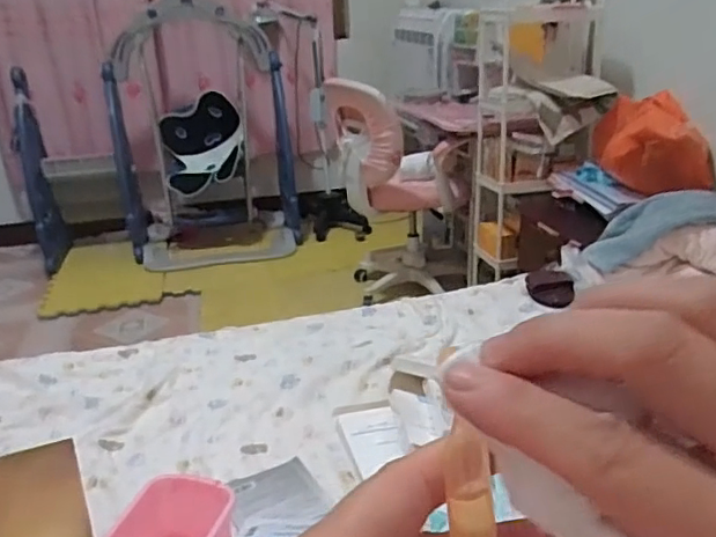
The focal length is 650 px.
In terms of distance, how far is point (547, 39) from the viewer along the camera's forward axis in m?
2.190

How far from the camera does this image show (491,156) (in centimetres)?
219.1

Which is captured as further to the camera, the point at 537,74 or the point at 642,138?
the point at 537,74

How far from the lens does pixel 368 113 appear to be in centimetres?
225.1

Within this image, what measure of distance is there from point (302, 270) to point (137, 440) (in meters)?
1.948

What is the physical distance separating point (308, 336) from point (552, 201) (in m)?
0.986

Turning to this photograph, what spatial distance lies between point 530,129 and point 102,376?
1.434 meters

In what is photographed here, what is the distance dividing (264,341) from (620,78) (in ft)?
4.740

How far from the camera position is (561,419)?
143mm

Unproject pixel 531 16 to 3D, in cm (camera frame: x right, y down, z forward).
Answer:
(57.4, -83.2, 215.5)

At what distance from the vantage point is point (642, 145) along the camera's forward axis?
1.722m

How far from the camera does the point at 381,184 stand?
2338 mm

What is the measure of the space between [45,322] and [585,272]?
80.05 inches

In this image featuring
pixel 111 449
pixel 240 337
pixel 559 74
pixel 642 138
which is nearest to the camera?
pixel 111 449

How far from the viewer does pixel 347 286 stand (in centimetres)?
270.5

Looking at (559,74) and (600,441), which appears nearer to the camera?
(600,441)

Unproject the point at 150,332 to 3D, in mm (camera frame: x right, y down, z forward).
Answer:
(-785, 243, 2469)

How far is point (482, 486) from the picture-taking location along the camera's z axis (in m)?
0.167

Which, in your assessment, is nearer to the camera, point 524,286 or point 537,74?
point 524,286

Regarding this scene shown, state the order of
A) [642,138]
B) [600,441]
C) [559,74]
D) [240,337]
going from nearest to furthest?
1. [600,441]
2. [240,337]
3. [642,138]
4. [559,74]

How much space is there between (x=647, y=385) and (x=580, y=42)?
2.270 m

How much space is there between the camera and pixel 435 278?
8.379ft

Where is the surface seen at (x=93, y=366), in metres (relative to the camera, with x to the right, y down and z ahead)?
(-0.496, 0.183, 1.219)
